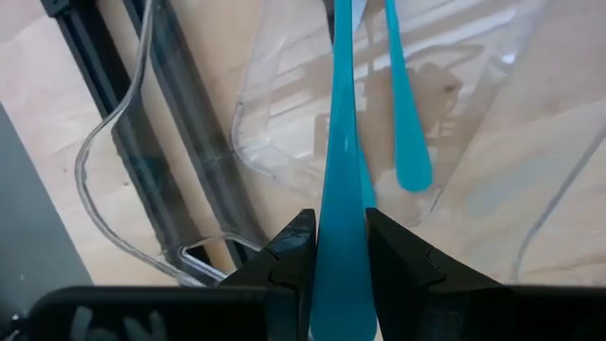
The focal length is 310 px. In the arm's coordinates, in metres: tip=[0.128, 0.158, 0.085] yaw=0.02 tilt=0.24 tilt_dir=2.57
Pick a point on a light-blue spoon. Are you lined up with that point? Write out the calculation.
Light-blue spoon: at (344, 316)
Where the gripper would land: (333, 226)
Gap right in the picture ≈ 0.007 m
Gap up in the picture ≈ -0.017 m
Picture right, in the arm's axes = (cos(yaw), sin(yaw)) = (cos(0.02), sin(0.02)) = (1.000, 0.020)
Picture up, in the arm's axes = (-sin(yaw), cos(yaw)) = (-0.020, 1.000)
Move = gap right × picture right + gap up × picture up = 0.007 × (1.000, 0.020) + (-0.017) × (-0.020, 1.000) = (0.007, -0.017) m
Target = tip + move = (0.128, 0.158) + (0.007, -0.017) = (0.135, 0.141) m
Distance to move = √(0.007² + (-0.017)²) = 0.018 m
Lined up (within 0.02 m)? 0.018 < 0.02, so yes
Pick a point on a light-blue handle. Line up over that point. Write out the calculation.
Light-blue handle: at (413, 162)
Where the gripper would land: (333, 226)
Gap right in the picture ≈ 0.038 m
Gap up in the picture ≈ 0.008 m
Picture right, in the arm's axes = (cos(yaw), sin(yaw)) = (cos(0.02), sin(0.02)) = (1.000, 0.020)
Picture up, in the arm's axes = (-sin(yaw), cos(yaw)) = (-0.020, 1.000)
Move = gap right × picture right + gap up × picture up = 0.038 × (1.000, 0.020) + 0.008 × (-0.020, 1.000) = (0.038, 0.009) m
Target = tip + move = (0.128, 0.158) + (0.038, 0.009) = (0.166, 0.167) m
Distance to move = √(0.038² + 0.009²) = 0.039 m
Lined up already (within 0.02 m)? 0.039 ≥ 0.02, so no
